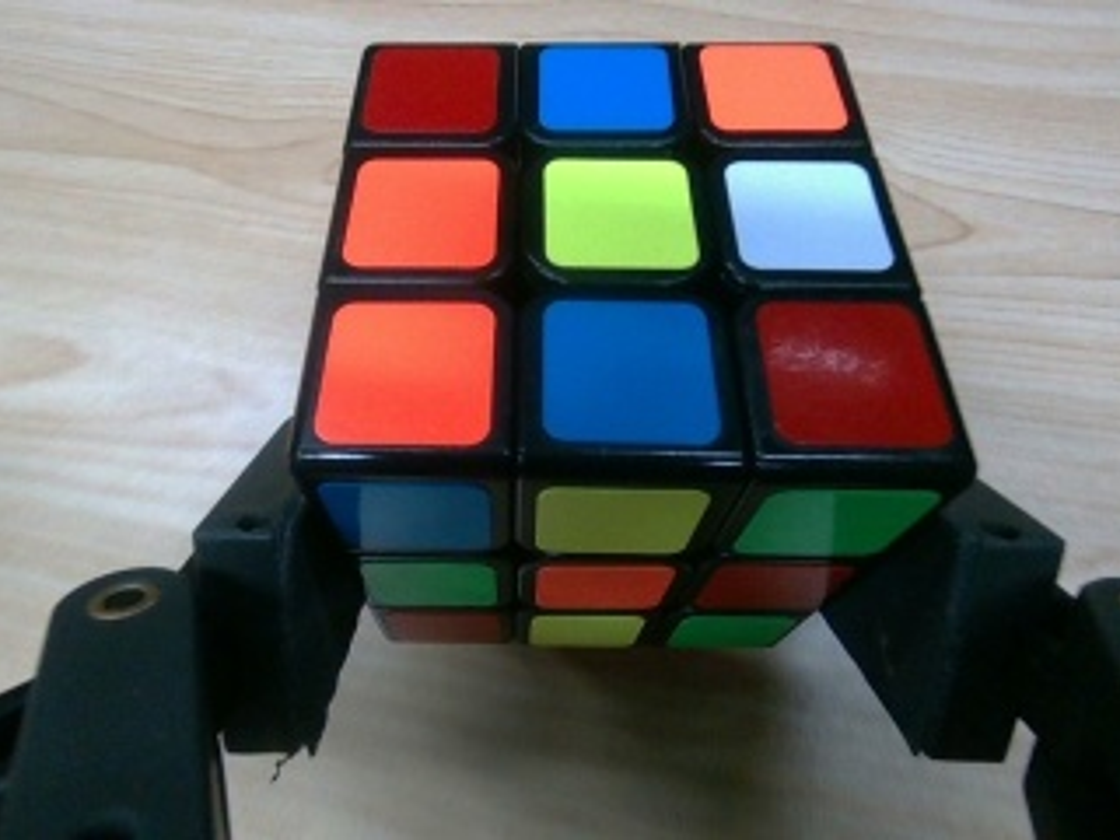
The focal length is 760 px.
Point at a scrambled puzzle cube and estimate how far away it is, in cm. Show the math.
Location: (621, 330)
Opposite edges: (309, 344), (936, 344)
Span in the image = 936 - 309 = 627 px
Real span: about 5.1 cm
Distance = focal length * real span / span in the image = 760 * 5.1 / 627 = 6.2 cm
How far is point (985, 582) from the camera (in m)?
0.063
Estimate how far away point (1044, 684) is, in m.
0.063
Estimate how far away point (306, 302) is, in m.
0.149
